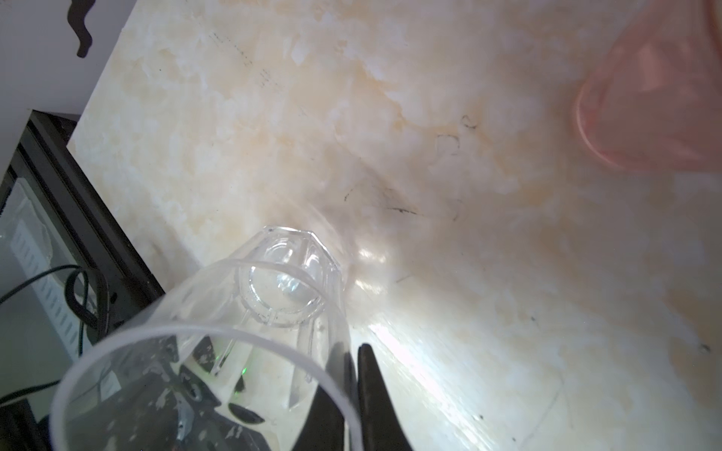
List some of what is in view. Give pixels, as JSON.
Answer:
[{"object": "clear glass", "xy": [282, 289]}, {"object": "pink glass", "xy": [644, 98]}]

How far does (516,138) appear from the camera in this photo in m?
0.14

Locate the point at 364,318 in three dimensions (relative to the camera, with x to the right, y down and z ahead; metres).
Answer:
(0.008, 0.062, 0.161)

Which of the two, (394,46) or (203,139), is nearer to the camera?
(394,46)

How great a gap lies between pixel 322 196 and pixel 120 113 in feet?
0.71

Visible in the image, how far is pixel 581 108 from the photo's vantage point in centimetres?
12.4

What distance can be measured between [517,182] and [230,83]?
0.673 ft

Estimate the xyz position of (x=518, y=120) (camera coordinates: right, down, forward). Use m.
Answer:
(0.090, -0.047, 0.135)

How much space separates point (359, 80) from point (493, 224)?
0.11 meters

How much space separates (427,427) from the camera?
15.0 cm

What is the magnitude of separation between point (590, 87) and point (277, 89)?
7.11 inches

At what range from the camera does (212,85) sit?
0.20 metres

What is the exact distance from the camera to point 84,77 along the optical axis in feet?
0.94

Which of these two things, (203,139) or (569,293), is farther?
(203,139)

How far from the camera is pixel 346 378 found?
0.258ft

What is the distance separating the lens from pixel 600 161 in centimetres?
12.4

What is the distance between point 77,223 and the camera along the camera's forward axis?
0.815 ft

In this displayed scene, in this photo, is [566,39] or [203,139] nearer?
[566,39]
